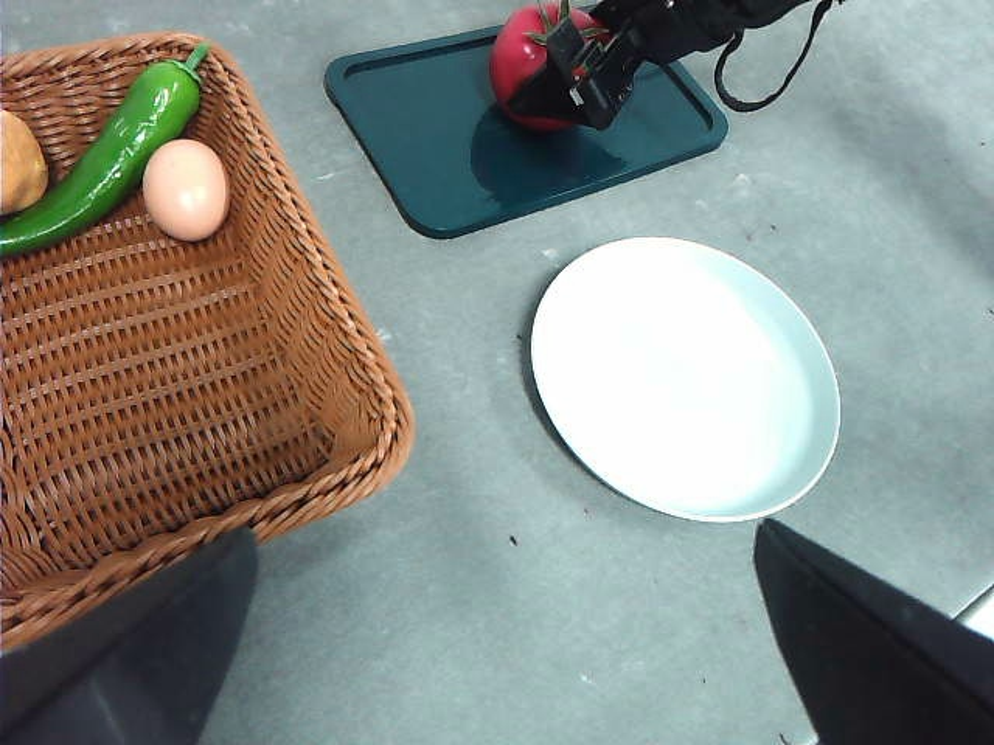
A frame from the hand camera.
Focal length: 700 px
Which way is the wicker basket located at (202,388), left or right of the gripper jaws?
left
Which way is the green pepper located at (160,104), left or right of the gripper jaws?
left
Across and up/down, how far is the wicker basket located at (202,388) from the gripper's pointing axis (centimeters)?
left by 15.7 centimeters, down by 6.2 centimeters
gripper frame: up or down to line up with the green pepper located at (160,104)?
up
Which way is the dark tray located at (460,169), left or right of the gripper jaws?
left
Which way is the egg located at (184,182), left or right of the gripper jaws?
left
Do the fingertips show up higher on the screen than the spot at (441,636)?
yes
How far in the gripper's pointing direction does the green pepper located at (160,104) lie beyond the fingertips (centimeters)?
about 30.0 centimeters
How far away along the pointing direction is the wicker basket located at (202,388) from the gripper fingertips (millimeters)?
about 229 millimeters
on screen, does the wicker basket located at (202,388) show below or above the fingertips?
above
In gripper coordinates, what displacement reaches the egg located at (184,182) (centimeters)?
left by 17.0 centimeters, up by 3.5 centimeters, forward by 27.6 centimeters
